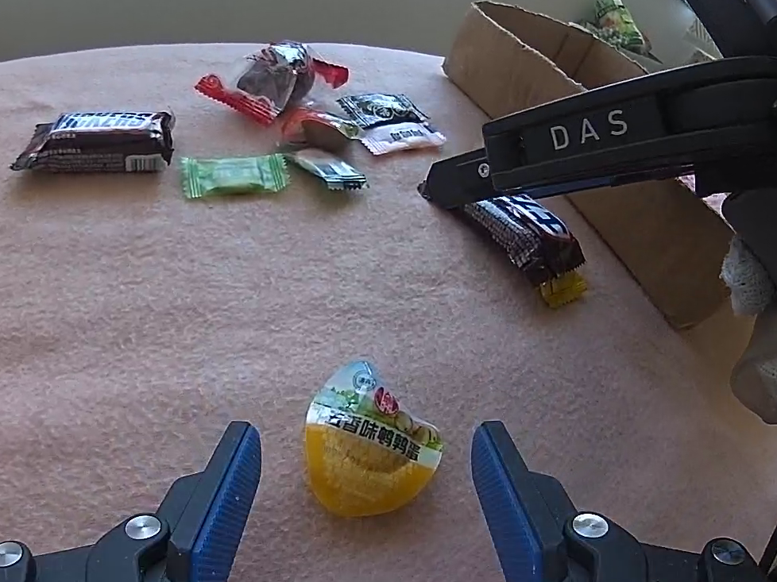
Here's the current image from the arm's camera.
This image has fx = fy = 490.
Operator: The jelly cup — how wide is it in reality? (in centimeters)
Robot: ~4.1 cm
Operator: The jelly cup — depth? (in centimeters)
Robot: ~13.0 cm
